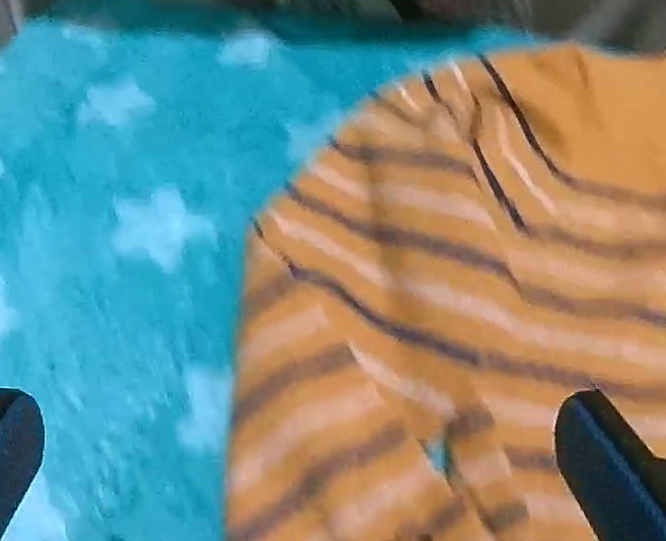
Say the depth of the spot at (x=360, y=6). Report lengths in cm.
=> 40.4 centimeters
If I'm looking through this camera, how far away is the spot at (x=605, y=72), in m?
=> 0.346 meters
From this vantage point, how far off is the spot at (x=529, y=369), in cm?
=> 24.5 centimeters
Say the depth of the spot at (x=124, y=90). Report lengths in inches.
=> 15.0 inches
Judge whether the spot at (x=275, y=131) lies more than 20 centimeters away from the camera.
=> yes
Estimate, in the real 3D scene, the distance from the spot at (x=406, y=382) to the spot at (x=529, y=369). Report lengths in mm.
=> 53 millimeters
